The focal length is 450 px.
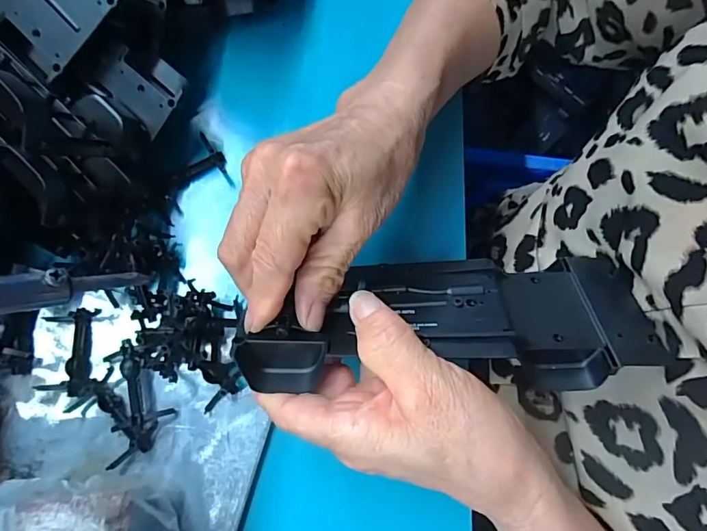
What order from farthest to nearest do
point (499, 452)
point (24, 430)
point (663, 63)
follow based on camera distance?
point (24, 430), point (663, 63), point (499, 452)

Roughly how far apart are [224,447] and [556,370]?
0.183 m

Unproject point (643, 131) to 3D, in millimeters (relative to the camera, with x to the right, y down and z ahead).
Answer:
(136, -63, 209)

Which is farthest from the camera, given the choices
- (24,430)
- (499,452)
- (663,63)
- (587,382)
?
(24,430)

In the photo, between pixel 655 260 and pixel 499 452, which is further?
pixel 655 260

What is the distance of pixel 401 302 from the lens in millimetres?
229

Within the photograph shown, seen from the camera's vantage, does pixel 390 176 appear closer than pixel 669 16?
Yes

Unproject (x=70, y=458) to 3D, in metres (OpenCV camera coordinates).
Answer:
(-0.160, 0.109, 0.252)

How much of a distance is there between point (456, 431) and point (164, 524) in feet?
0.509

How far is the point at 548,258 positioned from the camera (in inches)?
11.17

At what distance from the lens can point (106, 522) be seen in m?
0.196

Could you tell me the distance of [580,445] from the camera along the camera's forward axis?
23.8 centimetres

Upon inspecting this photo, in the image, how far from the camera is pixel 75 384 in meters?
0.257

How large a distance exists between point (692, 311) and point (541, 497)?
10.1 cm

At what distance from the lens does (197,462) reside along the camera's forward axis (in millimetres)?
253

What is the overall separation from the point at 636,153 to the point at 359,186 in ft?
0.443

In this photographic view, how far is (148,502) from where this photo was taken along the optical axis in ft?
0.726

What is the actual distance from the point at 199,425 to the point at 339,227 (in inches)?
5.89

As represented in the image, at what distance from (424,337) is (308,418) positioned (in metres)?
0.064

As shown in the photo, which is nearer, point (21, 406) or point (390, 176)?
point (390, 176)

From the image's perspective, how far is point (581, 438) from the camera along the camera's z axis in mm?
238

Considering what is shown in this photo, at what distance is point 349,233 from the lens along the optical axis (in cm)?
19.9

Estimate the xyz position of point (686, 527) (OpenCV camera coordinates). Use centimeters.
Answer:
(14.1, 11.1, 18.9)
